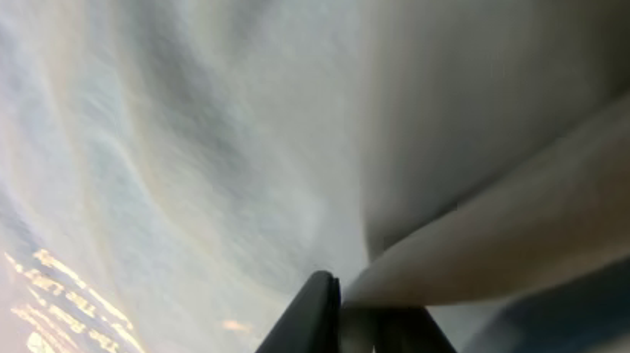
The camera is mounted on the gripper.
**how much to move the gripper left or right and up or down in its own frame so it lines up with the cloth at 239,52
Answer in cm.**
To line the gripper up with the cloth at 239,52 in its own frame, it should move 2.6 centimetres left and 3.8 centimetres up.

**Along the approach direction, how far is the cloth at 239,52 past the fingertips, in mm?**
34 millimetres ahead.

